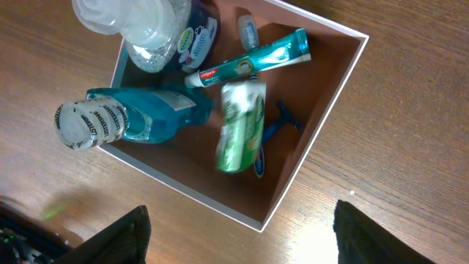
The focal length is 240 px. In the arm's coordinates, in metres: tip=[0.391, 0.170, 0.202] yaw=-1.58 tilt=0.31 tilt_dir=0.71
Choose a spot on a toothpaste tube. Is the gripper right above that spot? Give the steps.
Toothpaste tube: at (287, 51)
Where the gripper would land: (268, 127)
Error right in the image ≈ 0.019 m
Error up in the image ≈ 0.086 m
Image right, in the arm's axes = (cos(yaw), sin(yaw)) = (cos(-1.58), sin(-1.58)) = (-0.009, -1.000)
Image up, in the arm's axes = (-sin(yaw), cos(yaw)) = (1.000, -0.009)
Move = error right × image right + error up × image up = 0.019 × (-0.009, -1.000) + 0.086 × (1.000, -0.009) = (0.086, -0.020) m
Target = tip + move = (0.391, 0.170) + (0.086, -0.020) = (0.477, 0.150) m
Distance to move = √(0.086² + (-0.020)²) = 0.088 m
Lined up (within 0.02 m)? 0.088 ≥ 0.02, so no
